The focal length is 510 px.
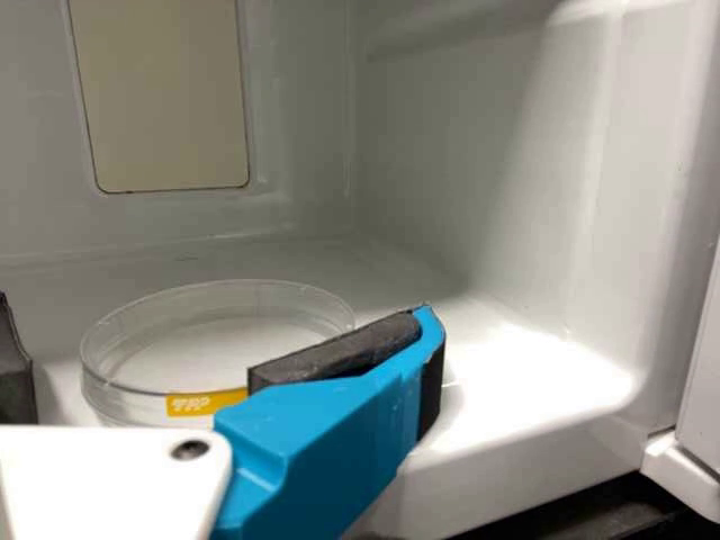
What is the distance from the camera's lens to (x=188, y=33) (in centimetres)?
33.0

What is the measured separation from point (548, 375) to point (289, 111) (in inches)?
10.30

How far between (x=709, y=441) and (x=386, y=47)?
268 mm

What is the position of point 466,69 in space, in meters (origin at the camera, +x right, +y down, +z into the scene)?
(0.053, -0.094, 0.243)

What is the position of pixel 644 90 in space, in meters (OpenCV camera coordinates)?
(0.086, -0.052, 0.152)

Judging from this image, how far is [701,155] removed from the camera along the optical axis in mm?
144

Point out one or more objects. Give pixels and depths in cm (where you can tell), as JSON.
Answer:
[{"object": "incubator", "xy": [506, 225], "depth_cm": 22.5}, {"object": "clear petri dish", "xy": [208, 336]}]

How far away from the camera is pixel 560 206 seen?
0.625 feet

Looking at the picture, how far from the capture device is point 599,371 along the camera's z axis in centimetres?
18.1

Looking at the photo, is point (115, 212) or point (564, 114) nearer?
point (564, 114)

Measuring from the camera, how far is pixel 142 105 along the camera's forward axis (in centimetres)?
33.4

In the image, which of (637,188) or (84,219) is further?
(84,219)

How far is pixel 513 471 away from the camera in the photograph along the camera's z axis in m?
0.16

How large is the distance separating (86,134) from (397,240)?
0.698ft

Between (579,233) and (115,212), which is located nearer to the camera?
(579,233)

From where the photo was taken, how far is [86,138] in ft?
1.08

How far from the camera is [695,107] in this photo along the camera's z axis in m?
0.14

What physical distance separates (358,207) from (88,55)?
8.01 inches
